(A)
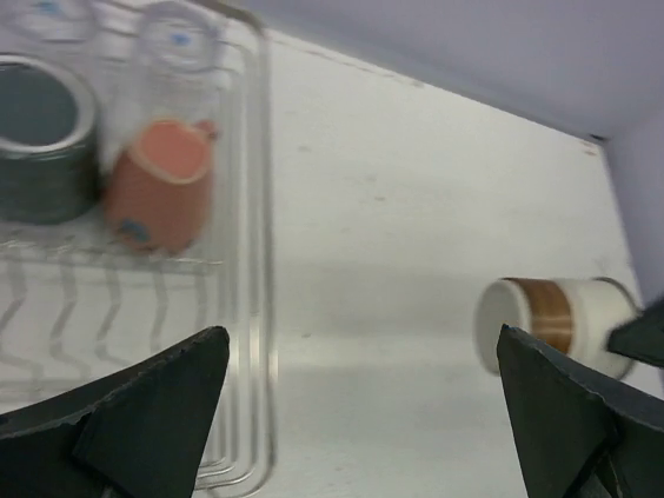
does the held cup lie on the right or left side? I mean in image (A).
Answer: right
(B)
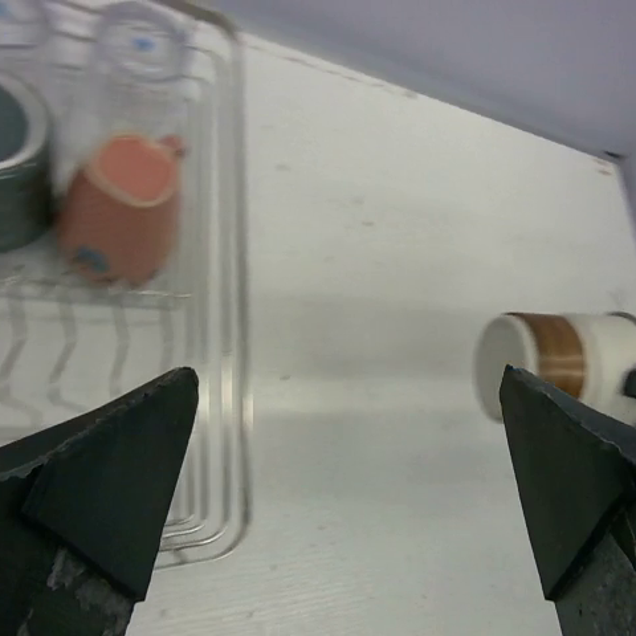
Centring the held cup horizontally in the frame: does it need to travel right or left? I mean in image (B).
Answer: left
